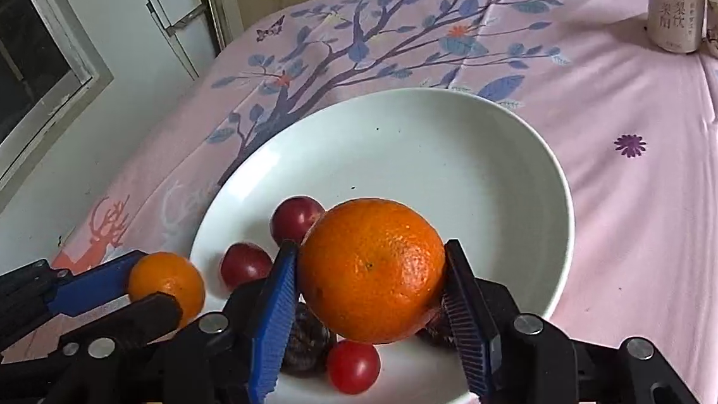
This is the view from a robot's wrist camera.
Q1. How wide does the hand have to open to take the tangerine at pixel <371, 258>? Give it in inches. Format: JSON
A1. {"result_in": 1.6}

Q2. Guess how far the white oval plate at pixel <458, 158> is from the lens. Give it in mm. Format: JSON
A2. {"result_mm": 283}

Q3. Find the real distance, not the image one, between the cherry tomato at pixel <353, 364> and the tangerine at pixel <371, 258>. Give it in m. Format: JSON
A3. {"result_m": 0.104}

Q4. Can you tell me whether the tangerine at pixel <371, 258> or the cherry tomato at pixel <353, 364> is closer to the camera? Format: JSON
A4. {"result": "tangerine"}

